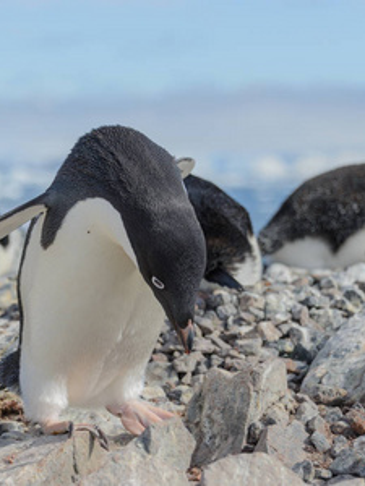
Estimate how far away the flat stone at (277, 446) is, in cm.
333.9
